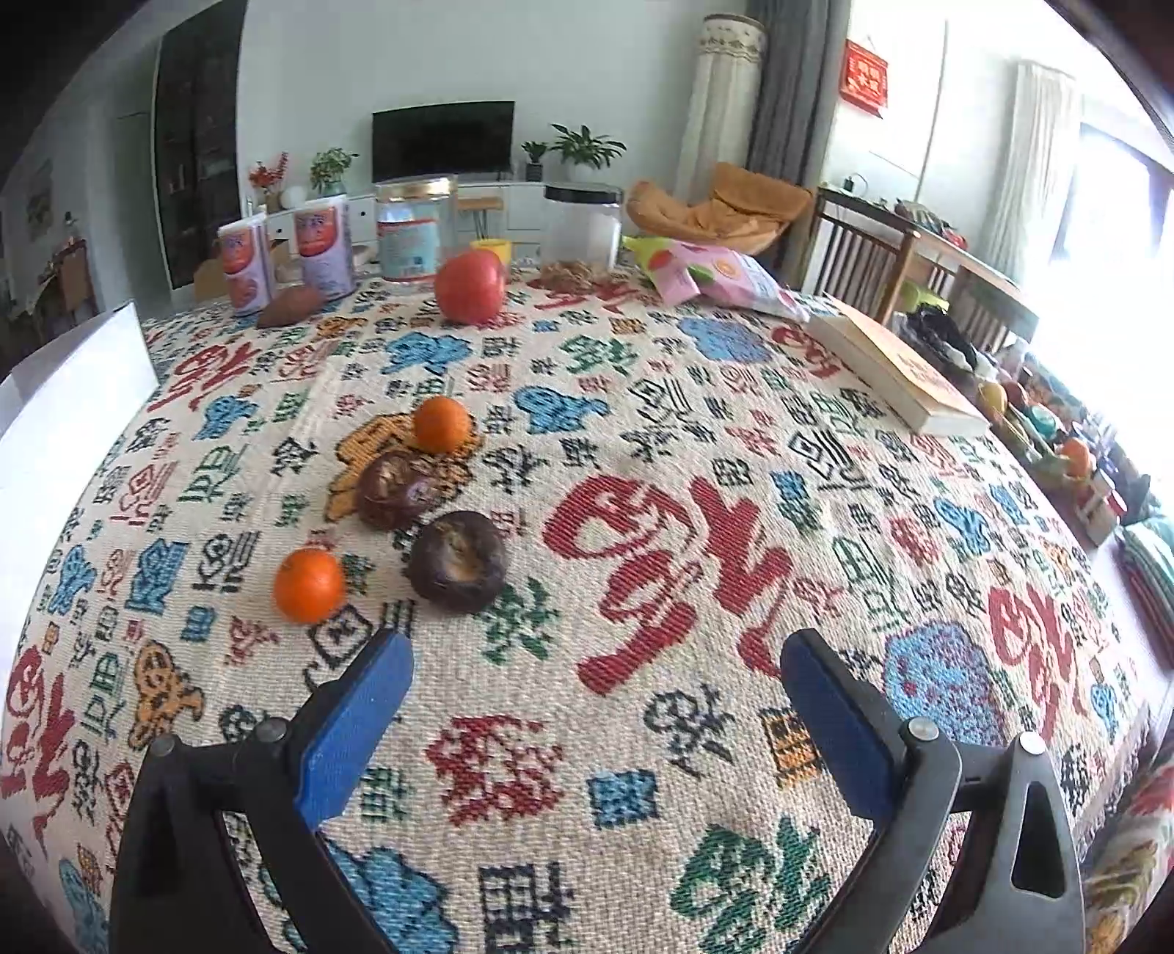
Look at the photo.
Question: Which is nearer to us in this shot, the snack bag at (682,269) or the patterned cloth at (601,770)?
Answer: The patterned cloth

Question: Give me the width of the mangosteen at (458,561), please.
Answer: 3.8 centimetres

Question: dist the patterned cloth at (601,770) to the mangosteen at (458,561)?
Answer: 9.4 centimetres

